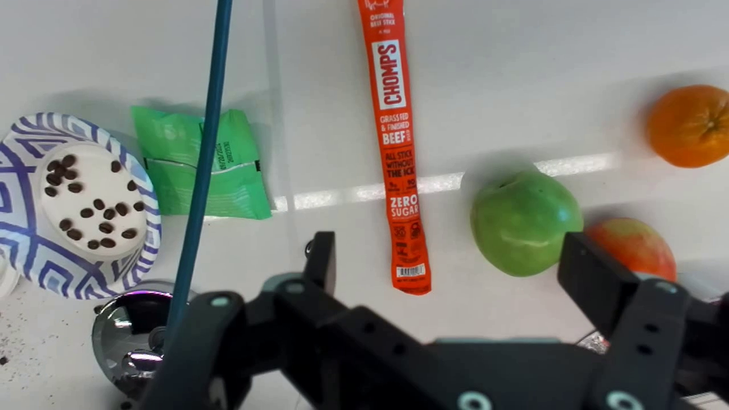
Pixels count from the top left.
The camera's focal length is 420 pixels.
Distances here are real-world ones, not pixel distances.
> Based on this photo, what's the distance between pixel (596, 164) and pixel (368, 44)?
Just about 19 centimeters.
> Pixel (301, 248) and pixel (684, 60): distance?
Close to 31 centimeters.
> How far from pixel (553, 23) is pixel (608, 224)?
It comes to 15 centimeters.
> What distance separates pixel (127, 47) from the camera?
31 centimeters, roughly.
